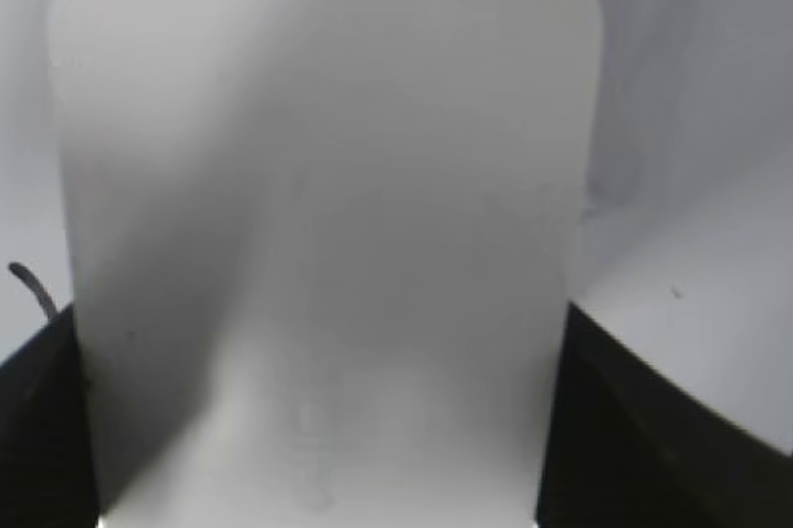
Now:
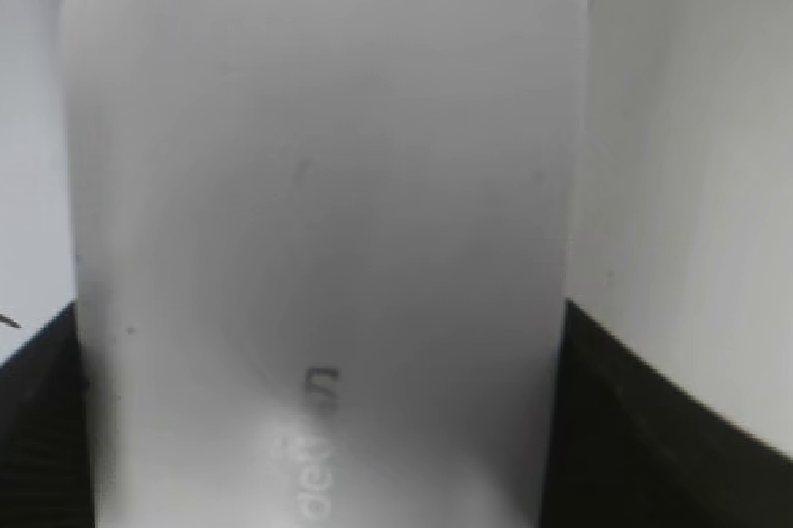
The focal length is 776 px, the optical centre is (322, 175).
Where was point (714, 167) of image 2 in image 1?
out of view
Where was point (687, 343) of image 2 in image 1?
out of view
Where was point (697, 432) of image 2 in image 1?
on the gripper
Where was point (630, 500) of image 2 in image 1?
on the gripper
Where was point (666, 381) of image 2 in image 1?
on the gripper
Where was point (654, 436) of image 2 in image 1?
on the gripper
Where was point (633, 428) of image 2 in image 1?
on the gripper
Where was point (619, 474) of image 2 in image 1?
on the gripper
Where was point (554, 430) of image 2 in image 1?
on the gripper
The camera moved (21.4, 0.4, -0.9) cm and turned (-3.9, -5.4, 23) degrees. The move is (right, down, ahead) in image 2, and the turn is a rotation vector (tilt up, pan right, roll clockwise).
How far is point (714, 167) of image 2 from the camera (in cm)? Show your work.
In image 1: out of view, so can't triangulate
Estimated depth ≈ 16.5 cm
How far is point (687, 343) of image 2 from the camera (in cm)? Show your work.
In image 1: out of view, so can't triangulate
Estimated depth ≈ 18.2 cm
